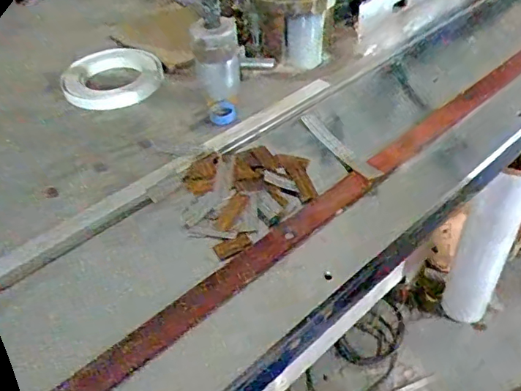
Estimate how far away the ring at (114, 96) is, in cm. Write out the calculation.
Edge pixels: (62, 91), (162, 66)
Real span: about 13.9 cm
Span in pixels = sqrt((162 - 62)^2 + (91 - 66)^2) = 103 px
Focal length: about 510 px
Depth = focal length * real span / span in pixels = 510 * 13.9 / 103 = 68.8 cm
